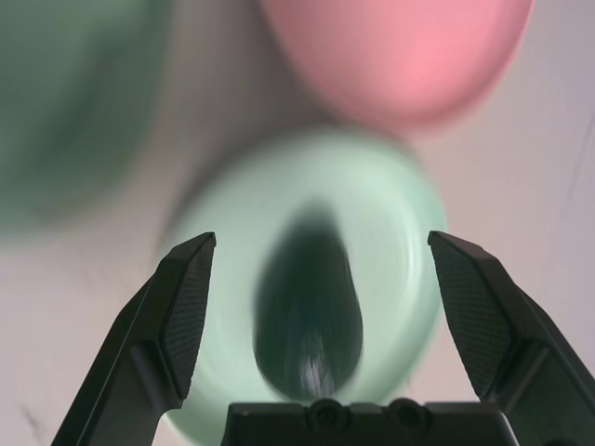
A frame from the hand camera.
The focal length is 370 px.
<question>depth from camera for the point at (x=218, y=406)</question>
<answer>20.3 centimetres</answer>
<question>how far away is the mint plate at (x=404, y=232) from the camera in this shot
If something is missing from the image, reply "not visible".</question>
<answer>23.0 centimetres</answer>
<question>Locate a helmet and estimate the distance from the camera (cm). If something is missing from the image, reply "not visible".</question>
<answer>not visible</answer>
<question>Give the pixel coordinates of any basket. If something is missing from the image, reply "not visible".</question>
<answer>not visible</answer>
